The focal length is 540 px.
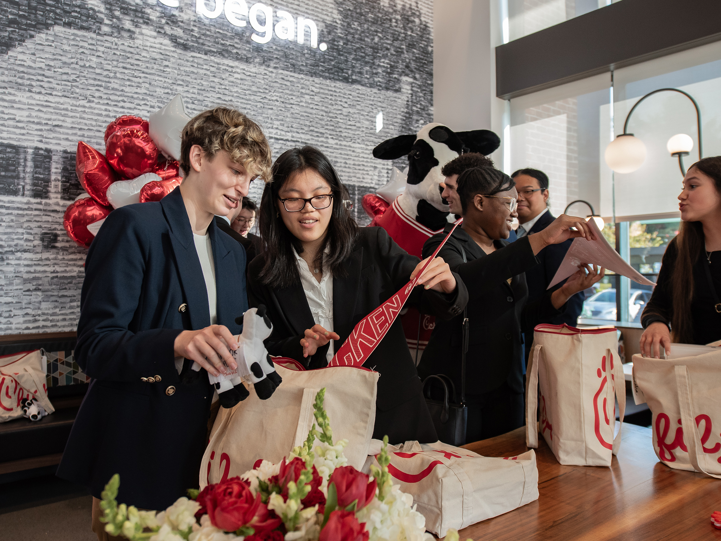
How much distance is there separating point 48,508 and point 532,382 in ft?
10.3

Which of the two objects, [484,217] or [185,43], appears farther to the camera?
[185,43]

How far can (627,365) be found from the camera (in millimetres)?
3839

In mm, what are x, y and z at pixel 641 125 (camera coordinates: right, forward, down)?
(2370, 4537, -1220)

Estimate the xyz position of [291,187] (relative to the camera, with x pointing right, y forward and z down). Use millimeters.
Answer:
(-189, 1467, -227)

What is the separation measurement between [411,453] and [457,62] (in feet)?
17.0

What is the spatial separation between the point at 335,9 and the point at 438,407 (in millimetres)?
4441

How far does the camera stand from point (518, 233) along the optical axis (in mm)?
3496

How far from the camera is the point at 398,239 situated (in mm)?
3201

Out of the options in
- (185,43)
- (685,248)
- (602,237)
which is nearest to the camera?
(602,237)

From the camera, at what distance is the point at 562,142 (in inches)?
198

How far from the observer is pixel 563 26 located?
4.73 meters

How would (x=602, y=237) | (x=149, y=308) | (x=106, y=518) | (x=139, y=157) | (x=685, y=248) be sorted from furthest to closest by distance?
(x=139, y=157), (x=685, y=248), (x=602, y=237), (x=149, y=308), (x=106, y=518)

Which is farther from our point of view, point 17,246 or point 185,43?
point 185,43

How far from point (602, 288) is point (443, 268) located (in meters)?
4.21

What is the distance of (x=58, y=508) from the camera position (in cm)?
320

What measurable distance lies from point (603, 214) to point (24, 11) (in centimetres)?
473

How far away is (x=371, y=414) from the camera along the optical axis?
41.6 inches

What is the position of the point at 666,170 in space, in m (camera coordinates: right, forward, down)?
(2.54, 4.47, -0.83)

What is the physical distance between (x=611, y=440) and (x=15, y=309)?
3.54 m

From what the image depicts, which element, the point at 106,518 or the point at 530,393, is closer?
the point at 106,518

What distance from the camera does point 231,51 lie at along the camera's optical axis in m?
4.36

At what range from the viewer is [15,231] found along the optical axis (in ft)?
11.2
